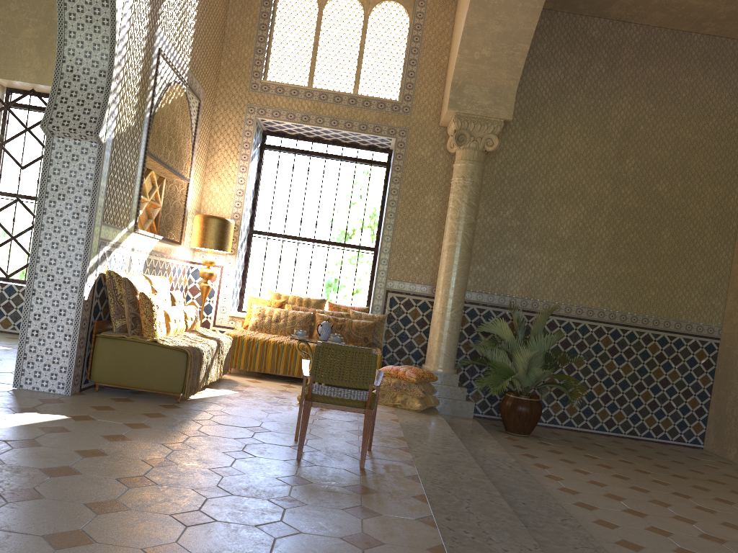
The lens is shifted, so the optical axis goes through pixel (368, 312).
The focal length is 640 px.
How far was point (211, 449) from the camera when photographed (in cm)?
631

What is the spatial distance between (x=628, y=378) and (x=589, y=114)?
5.41 meters

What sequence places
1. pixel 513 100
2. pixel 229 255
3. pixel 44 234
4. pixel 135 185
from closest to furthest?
pixel 44 234, pixel 135 185, pixel 513 100, pixel 229 255

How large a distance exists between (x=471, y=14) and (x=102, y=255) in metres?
7.21

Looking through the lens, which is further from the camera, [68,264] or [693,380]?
[693,380]

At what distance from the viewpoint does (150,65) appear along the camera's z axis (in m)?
8.94

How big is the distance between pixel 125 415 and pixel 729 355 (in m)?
11.3

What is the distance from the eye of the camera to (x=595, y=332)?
13.0 meters

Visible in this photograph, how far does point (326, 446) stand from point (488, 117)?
7.39m

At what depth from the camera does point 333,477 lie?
597 cm

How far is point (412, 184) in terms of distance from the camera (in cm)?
1283

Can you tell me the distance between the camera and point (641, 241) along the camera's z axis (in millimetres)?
12970

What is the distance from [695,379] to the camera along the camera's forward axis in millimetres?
13056

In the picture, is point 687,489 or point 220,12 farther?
point 220,12

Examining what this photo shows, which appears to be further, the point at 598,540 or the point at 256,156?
the point at 256,156

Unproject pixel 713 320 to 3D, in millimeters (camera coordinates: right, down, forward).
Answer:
(7034, 163, 13043)

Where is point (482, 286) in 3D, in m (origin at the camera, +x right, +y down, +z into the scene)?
(2.30, -0.52, 12.90)

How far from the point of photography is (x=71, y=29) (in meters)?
7.61

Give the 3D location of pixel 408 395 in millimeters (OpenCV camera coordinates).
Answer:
(648, 1379, 10523)

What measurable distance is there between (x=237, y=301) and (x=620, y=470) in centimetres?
808

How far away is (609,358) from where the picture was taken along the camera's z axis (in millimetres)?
13005

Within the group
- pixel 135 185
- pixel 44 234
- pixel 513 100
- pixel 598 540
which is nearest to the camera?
pixel 598 540

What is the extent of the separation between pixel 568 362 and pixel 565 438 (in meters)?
1.43
